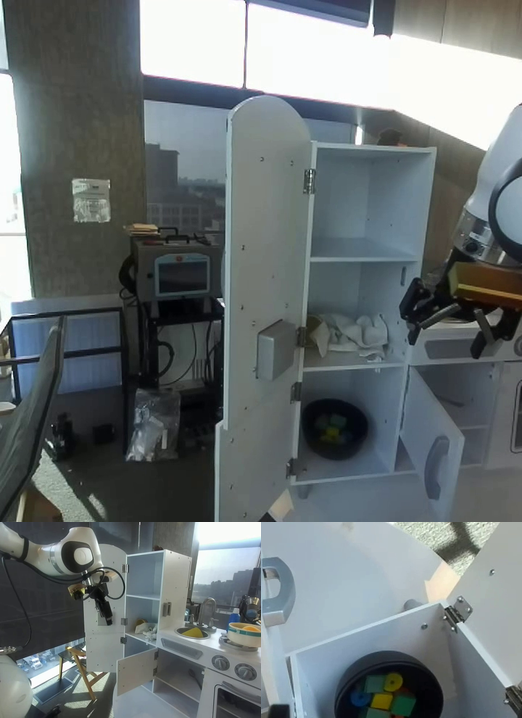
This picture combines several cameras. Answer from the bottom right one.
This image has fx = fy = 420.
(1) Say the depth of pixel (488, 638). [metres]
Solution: 0.588 m
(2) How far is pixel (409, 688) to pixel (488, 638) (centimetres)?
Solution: 16.1 cm
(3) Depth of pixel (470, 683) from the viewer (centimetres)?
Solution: 64.7 cm
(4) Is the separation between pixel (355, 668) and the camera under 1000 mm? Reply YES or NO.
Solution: YES
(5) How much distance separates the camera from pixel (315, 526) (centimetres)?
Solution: 64.2 cm
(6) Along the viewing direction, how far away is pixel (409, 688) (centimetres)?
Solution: 68.4 cm
